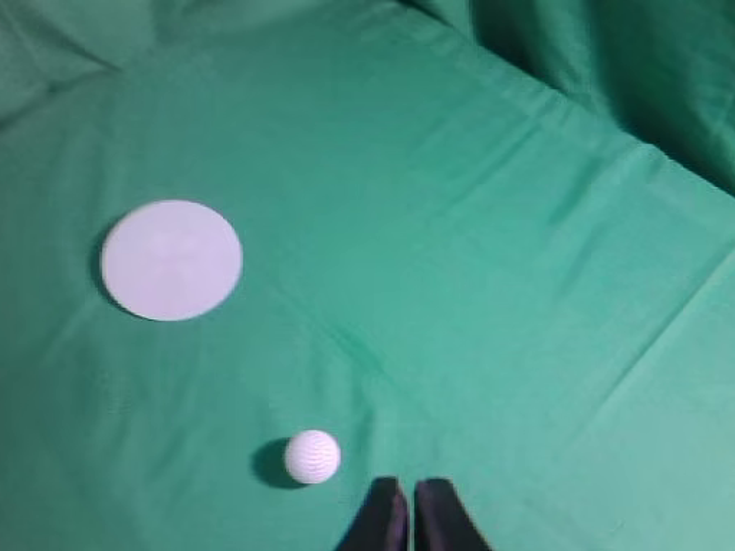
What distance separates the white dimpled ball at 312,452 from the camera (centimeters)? The camera is 52.2 cm from the white dimpled ball at 312,452.
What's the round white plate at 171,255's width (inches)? That'd be about 5.1 in.
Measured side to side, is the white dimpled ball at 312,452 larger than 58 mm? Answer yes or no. No
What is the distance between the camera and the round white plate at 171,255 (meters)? Approximately 0.653 m.
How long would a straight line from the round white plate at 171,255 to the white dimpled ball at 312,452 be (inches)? Estimated: 10.0 in.
